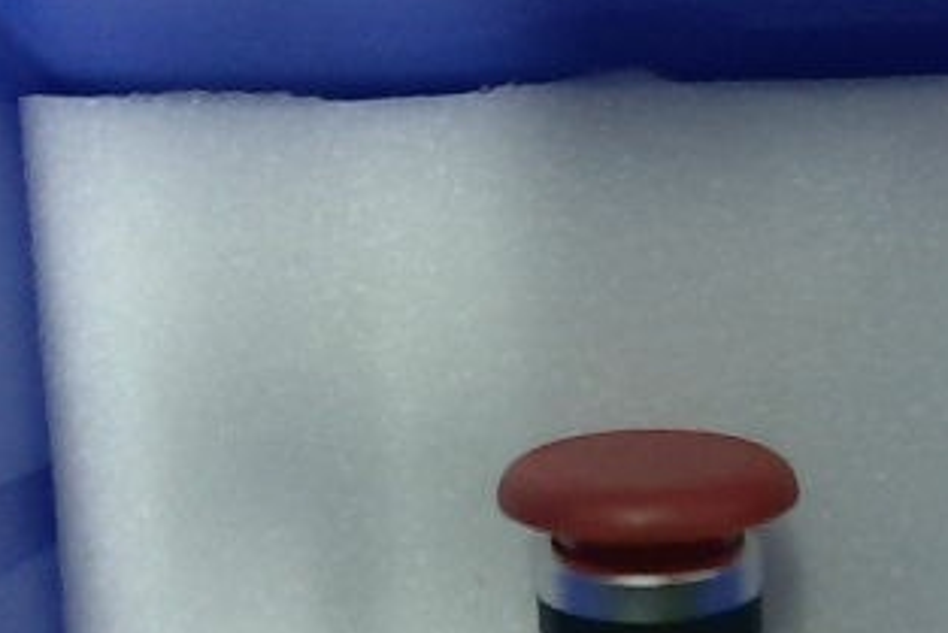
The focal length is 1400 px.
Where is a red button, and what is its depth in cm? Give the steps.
Pixel: (661, 492)
Edges: (498, 501), (795, 501)
Span in the image = 795 − 498 = 297 px
Actual span ≈ 3.7 cm
Depth = focal length × actual span / span in the image = 1400 × 3.7 / 297 = 17.4 cm
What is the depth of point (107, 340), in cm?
19.8
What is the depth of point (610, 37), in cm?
19.0
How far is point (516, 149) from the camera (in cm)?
19.6
